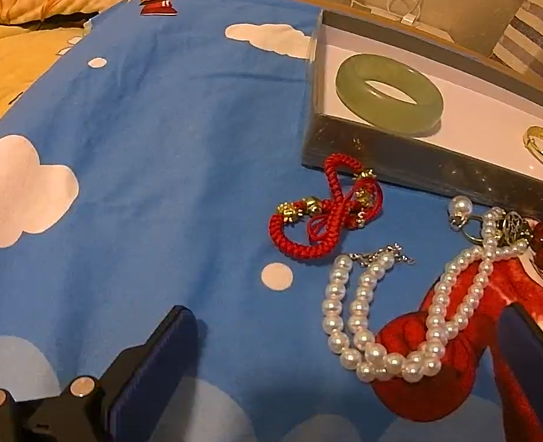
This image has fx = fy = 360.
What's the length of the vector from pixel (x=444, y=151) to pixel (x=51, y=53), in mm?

Around 652 mm

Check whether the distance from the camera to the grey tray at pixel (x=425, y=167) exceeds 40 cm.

No

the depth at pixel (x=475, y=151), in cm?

Around 22.7 cm

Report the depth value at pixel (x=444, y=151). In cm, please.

Around 16.7 cm

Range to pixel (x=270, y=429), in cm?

Around 10.5 cm

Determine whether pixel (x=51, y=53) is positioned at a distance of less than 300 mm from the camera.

No

